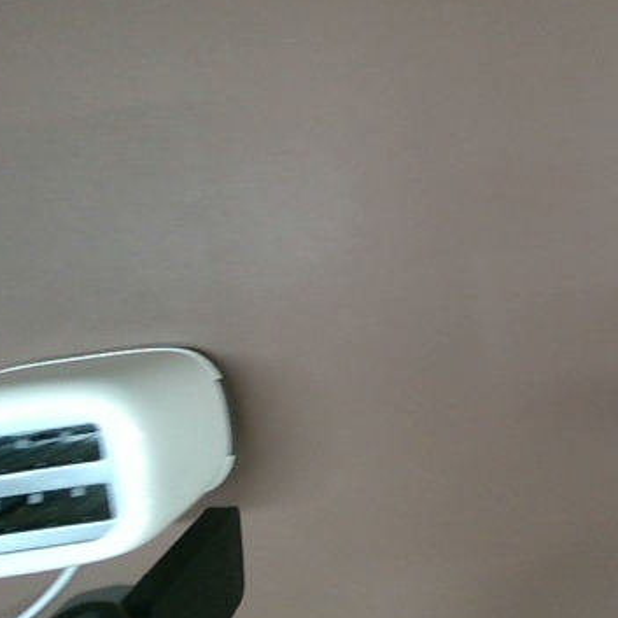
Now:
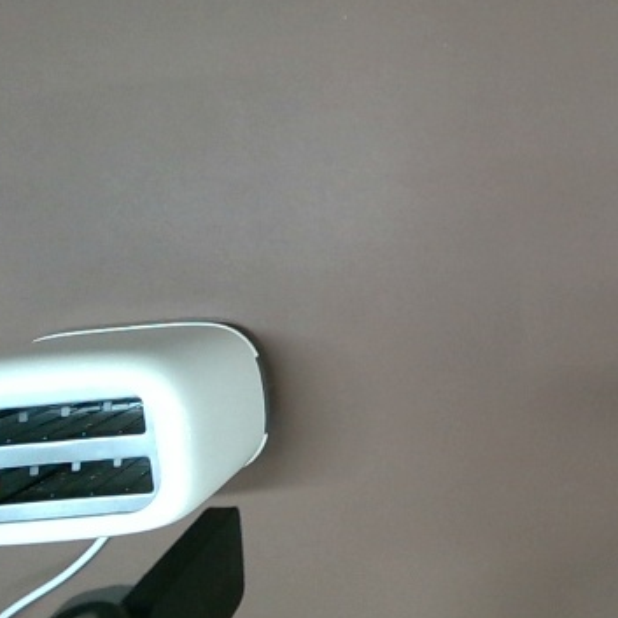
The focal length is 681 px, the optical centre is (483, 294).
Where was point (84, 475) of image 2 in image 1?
[45, 507]
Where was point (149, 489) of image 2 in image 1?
[112, 516]
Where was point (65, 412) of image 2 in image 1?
[22, 444]
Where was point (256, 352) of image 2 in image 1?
[218, 375]
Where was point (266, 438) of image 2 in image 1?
[232, 460]
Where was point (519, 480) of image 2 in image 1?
[486, 487]
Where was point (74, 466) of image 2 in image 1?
[32, 498]
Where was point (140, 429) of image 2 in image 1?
[100, 456]
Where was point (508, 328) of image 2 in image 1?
[467, 337]
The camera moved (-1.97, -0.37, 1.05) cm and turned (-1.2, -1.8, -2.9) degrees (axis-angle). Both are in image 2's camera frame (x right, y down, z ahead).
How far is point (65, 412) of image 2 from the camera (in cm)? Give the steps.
In image 1: (22, 444)
Lens distortion: small
Without the rotation = (22, 444) rotated by (1.2, 1.8, 2.9) degrees = (48, 404)
Disparity in x = 48 - 65 = -17 px
Pixels from centre = 48 - 483 = -435 px
Depth = (focal length * move right - pixels from centre * move ahead) / disparity = (681 * (-1.97) - (-435) * 1.05) / (-17) = (-1341.57 - (-456.75)) / (-17) = -884.82 / (-17) = 52.0 cm
